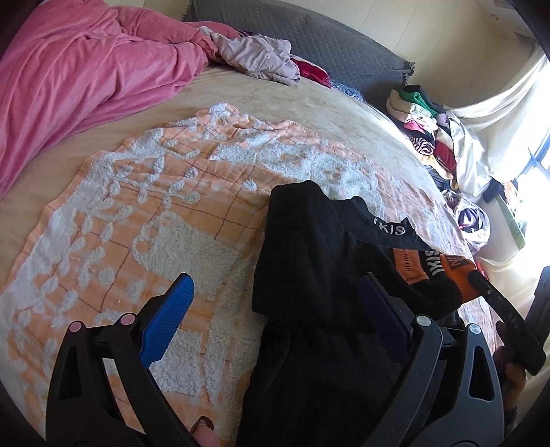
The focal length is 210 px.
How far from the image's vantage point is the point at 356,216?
32.7cm

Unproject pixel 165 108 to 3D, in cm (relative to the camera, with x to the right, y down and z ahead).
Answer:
(-25.7, -26.2, 40.5)

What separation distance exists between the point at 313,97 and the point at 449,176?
4.553 ft

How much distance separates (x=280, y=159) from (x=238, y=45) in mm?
768

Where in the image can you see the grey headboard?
(320, 38)

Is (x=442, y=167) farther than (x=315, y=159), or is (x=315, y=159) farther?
(x=442, y=167)

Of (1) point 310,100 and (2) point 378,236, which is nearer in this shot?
(2) point 378,236

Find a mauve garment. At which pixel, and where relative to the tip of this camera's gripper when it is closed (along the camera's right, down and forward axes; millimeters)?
(254, 58), offset (-88, -759, 624)

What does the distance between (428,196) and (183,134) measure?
2.522 ft

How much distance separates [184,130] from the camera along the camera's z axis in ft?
1.066

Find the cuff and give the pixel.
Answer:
(461, 272)

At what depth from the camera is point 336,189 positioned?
1.196 ft

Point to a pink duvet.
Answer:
(79, 72)

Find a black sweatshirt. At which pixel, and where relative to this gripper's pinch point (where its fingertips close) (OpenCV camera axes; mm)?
(309, 261), offset (34, 5, 66)

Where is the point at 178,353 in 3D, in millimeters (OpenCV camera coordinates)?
(-83, 117, 143)

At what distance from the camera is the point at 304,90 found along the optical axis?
92.0 centimetres

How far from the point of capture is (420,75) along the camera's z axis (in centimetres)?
139.1

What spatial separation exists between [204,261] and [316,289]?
116 millimetres

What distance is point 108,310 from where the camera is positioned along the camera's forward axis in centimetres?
14.1

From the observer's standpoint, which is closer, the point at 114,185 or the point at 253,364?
the point at 253,364

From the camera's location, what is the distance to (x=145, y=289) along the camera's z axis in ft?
0.555

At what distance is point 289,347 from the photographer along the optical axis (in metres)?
0.163
